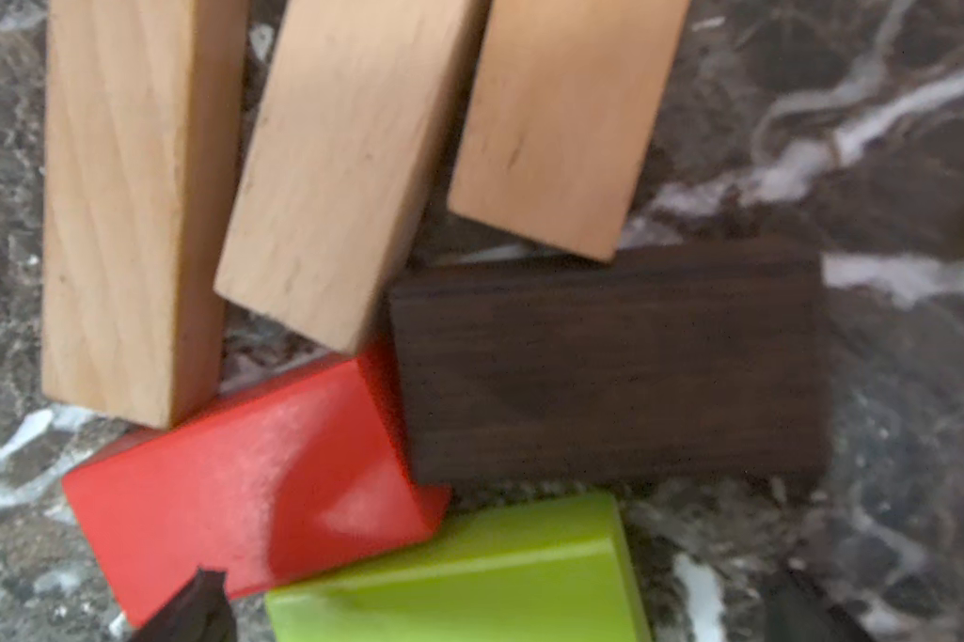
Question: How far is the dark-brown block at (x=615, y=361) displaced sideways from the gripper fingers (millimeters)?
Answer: right 16 millimeters

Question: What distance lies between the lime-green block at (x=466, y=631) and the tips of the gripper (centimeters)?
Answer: 0.9 centimeters

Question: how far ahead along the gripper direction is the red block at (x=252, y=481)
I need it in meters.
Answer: 0.013 meters

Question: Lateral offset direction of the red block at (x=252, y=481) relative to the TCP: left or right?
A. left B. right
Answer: A.

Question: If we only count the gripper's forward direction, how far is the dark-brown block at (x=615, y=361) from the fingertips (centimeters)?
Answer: 1.0 centimeters

